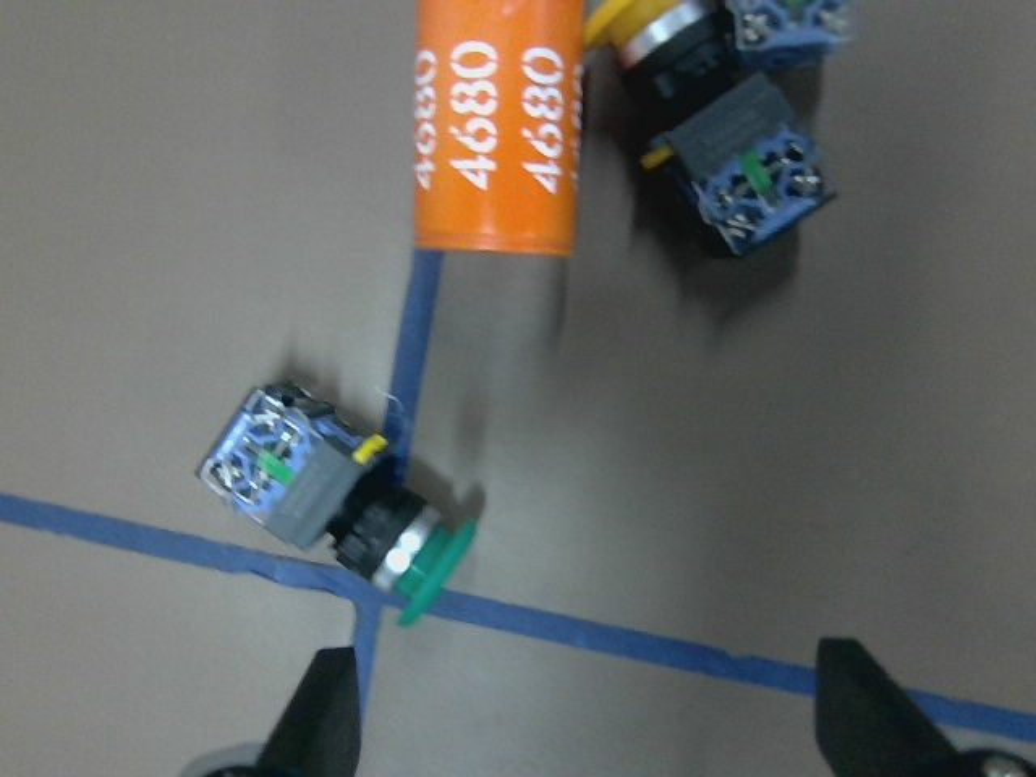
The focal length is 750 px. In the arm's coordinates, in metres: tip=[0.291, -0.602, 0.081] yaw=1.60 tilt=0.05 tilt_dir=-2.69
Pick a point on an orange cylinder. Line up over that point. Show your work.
Orange cylinder: pixel (497, 65)
Where the gripper would land: (567, 543)
Offset right in the picture ≈ -0.016 m
Offset up in the picture ≈ 0.138 m
Picture right, in the arm's axes = (cos(yaw), sin(yaw)) = (cos(1.60), sin(1.60)) = (-0.029, 1.000)
Picture up, in the arm's axes = (-sin(yaw), cos(yaw)) = (-1.000, -0.029)
Move = offset right × picture right + offset up × picture up = -0.016 × (-0.029, 1.000) + 0.138 × (-1.000, -0.029) = (-0.138, -0.020) m
Goal = tip + move = (0.291, -0.602) + (-0.138, -0.020) = (0.153, -0.622) m
Length of the move = √((-0.138)² + (-0.020)²) = 0.139 m
Lined up before moving (within 0.02 m)? 0.139 ≥ 0.02, so no
